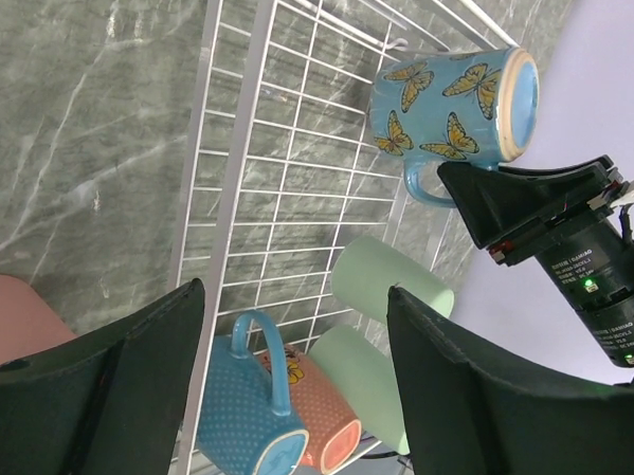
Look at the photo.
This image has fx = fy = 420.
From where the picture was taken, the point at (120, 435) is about 3 inches away.
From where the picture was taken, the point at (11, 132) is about 9 inches away.
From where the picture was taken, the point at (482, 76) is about 12 inches away.
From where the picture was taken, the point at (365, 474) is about 34 inches away.
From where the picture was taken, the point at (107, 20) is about 10 inches away.
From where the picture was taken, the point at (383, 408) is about 15 inches away.
